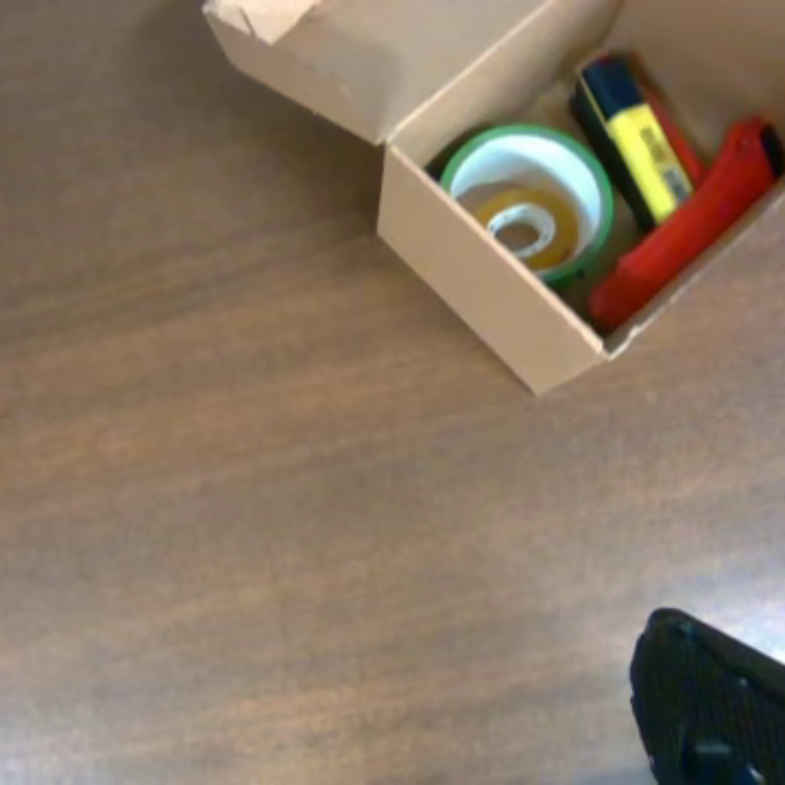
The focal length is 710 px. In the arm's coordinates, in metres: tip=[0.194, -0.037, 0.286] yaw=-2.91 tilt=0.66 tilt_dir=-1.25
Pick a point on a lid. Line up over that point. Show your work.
Lid: at (360, 57)
Spot straight below the gripper: (330, 563)
Error right in the picture ≈ 0.016 m
Error up in the picture ≈ 0.239 m
Picture right, in the arm's axes = (cos(yaw), sin(yaw)) = (cos(-2.91), sin(-2.91)) = (-0.973, -0.230)
Picture up, in the arm's axes = (-sin(yaw), cos(yaw)) = (0.230, -0.973)
Move = error right × picture right + error up × picture up = 0.016 × (-0.973, -0.230) + 0.239 × (0.230, -0.973) = (0.039, -0.236) m
Goal = tip + move = (0.194, -0.037) + (0.039, -0.236) = (0.233, -0.273) m
Distance to move = √(0.039² + (-0.236)²) = 0.239 m
Lined up to begin with (within 0.02 m)? 0.239 ≥ 0.02, so no
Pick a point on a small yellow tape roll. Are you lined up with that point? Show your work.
Small yellow tape roll: at (528, 208)
Spot straight below the gripper: (330, 563)
Error right in the picture ≈ 0.113 m
Error up in the picture ≈ 0.199 m
Picture right, in the arm's axes = (cos(yaw), sin(yaw)) = (cos(-2.91), sin(-2.91)) = (-0.973, -0.230)
Picture up, in the arm's axes = (-sin(yaw), cos(yaw)) = (0.230, -0.973)
Move = error right × picture right + error up × picture up = 0.113 × (-0.973, -0.230) + 0.199 × (0.230, -0.973) = (-0.064, -0.220) m
Goal = tip + move = (0.194, -0.037) + (-0.064, -0.220) = (0.130, -0.257) m
Distance to move = √((-0.064)² + (-0.220)²) = 0.229 m
Lined up (within 0.02 m)? 0.229 ≥ 0.02, so no
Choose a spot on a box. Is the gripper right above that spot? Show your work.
Box: at (417, 68)
Spot straight below the gripper: (330, 563)
Error right in the picture ≈ 0.043 m
Error up in the picture ≈ 0.228 m
Picture right, in the arm's axes = (cos(yaw), sin(yaw)) = (cos(-2.91), sin(-2.91)) = (-0.973, -0.230)
Picture up, in the arm's axes = (-sin(yaw), cos(yaw)) = (0.230, -0.973)
Move = error right × picture right + error up × picture up = 0.043 × (-0.973, -0.230) + 0.228 × (0.230, -0.973) = (0.011, -0.232) m
Goal = tip + move = (0.194, -0.037) + (0.011, -0.232) = (0.205, -0.269) m
Distance to move = √(0.011² + (-0.232)²) = 0.232 m
Lined up (within 0.02 m)? 0.232 ≥ 0.02, so no
